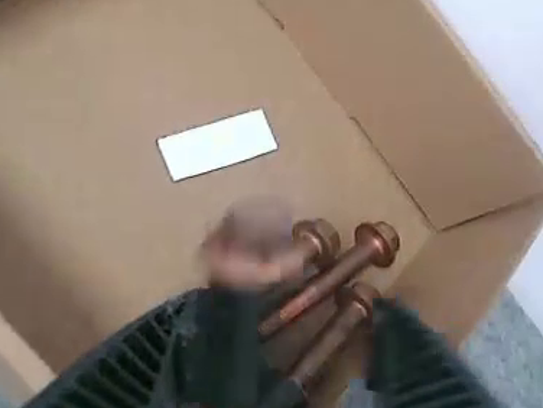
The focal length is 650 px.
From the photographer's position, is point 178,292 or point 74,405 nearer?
point 74,405

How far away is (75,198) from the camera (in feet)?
0.736

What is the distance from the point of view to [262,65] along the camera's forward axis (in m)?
0.276

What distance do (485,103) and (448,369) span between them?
0.161 metres

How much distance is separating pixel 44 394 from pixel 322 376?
16.7cm

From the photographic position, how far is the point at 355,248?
26.4 centimetres

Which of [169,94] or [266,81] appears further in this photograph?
[266,81]

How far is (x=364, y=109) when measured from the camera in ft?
0.927

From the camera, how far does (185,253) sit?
0.239 meters

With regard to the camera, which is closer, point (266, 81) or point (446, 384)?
point (446, 384)

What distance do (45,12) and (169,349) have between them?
0.541 ft

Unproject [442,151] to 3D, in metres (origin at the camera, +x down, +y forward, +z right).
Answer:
(-0.022, 0.269, 0.071)

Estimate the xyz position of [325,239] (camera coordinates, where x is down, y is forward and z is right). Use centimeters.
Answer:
(1.4, 25.1, 2.1)

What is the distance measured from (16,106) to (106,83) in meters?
0.033

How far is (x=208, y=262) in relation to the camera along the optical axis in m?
0.242

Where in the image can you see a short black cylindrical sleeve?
[226, 346]

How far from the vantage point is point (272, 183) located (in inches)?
10.42

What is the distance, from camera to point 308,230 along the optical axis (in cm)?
25.0
